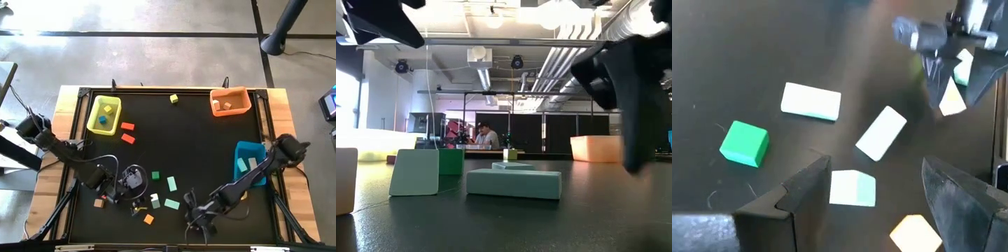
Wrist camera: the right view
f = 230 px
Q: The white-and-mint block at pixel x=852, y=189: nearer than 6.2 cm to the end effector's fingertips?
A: no
